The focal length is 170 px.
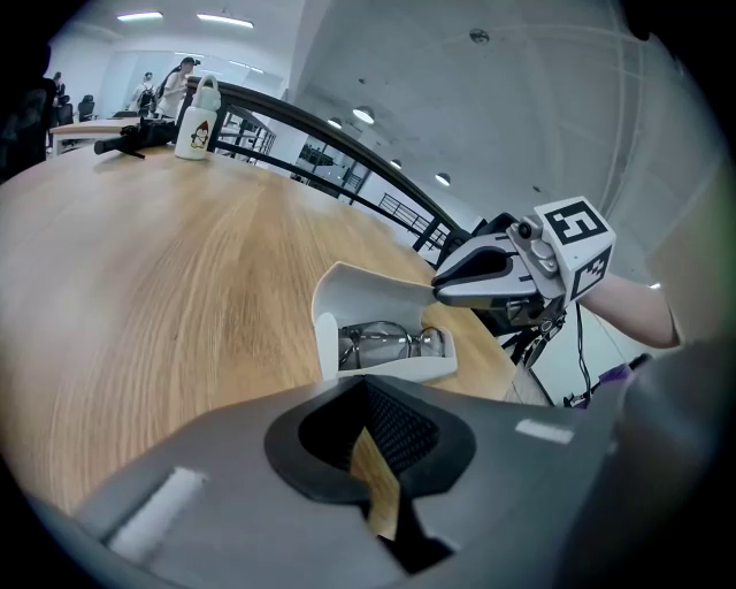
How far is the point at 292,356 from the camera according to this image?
0.115 m

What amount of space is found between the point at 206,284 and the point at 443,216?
4.452 ft

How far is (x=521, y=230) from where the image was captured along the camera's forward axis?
0.156m

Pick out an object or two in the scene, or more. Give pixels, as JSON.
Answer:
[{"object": "glasses case", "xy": [359, 295]}]

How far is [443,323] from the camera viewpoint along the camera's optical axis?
29.6 centimetres

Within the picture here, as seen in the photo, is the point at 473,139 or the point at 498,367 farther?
the point at 473,139

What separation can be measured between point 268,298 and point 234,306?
31 mm

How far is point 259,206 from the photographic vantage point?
0.259 meters

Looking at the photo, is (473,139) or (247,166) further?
(473,139)

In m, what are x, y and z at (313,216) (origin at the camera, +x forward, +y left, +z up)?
(0.356, 0.110, 0.155)

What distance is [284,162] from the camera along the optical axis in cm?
64.1

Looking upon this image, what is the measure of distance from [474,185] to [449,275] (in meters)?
5.706

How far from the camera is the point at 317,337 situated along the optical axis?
134 mm

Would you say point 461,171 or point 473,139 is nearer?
point 473,139

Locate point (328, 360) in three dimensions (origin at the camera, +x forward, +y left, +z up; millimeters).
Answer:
(118, 26, -53)

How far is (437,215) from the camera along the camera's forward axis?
3.709ft

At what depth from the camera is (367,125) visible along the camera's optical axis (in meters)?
4.541

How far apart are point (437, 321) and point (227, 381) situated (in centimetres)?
29.7
